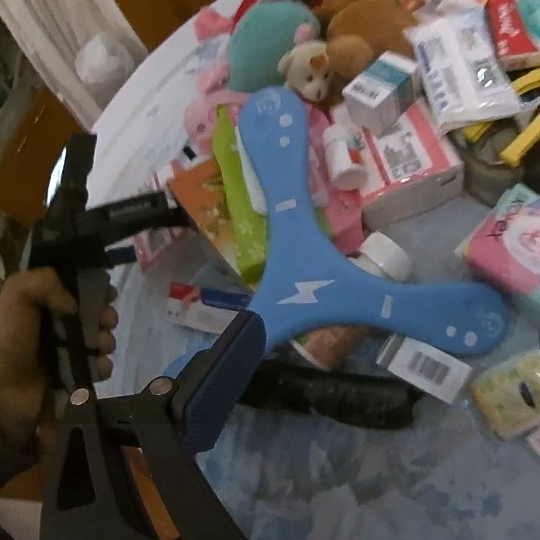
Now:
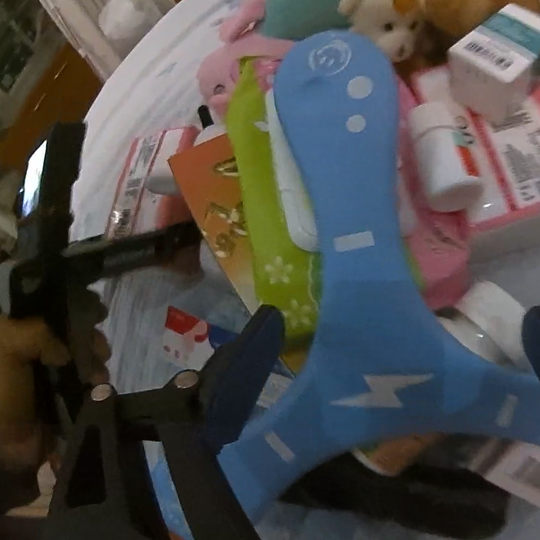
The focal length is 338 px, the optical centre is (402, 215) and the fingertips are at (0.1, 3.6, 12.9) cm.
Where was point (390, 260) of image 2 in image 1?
[305, 214]
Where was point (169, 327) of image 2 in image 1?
[172, 297]
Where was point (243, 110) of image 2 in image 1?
[223, 139]
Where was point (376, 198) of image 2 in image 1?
[296, 181]
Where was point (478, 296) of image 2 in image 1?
[369, 240]
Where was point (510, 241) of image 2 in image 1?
[396, 208]
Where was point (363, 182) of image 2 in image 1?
[290, 173]
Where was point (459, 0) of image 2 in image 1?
[348, 57]
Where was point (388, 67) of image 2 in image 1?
[302, 108]
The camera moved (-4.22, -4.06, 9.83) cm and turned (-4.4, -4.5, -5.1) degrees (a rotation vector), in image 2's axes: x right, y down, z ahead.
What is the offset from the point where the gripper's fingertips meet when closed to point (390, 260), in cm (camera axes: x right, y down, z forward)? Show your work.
In image 1: (305, 214)
Lens distortion: small
Without the rotation = (305, 214) rotated by (4.4, 4.5, 5.1) degrees = (334, 181)
Disparity in y = 181 - 260 = -79 px
Pixels from centre = 181 - 215 = -34 px
Depth = (focal length * move down - pixels from centre * move ahead) / disparity = (338 * (-4.06) - (-34) * 9.83) / (-79) = (-1372.28 - (-334.22)) / (-79) = -1038.06 / (-79) = 13.1 cm
Right of the camera = (x - centre x) * depth / focal length = (390 - 402) * 13.1 / 338 = -0.5 cm
Down from the camera = (y - centre y) * depth / focal length = (260 - 215) * 13.1 / 338 = 1.7 cm
Offset = (right, down, depth) - fingertips = (-0.5, 1.7, 13.1) - (0.1, 3.6, 12.9) = (-0.6, -1.9, 0.2) cm
If I closed now, would that point be between the fingertips? maybe
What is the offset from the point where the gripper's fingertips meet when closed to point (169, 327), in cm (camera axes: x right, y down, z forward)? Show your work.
In image 1: (172, 297)
Lens distortion: too large to triangulate
Estimated depth: about 18.5 cm
Right of the camera: about -16.3 cm
Down from the camera: about 7.8 cm
Offset = (right, down, depth) - fingertips = (-16.3, 7.8, 18.5) - (0.1, 3.6, 12.9) = (-16.4, 4.2, 5.6) cm
If I closed now, would that point be between the fingertips? no
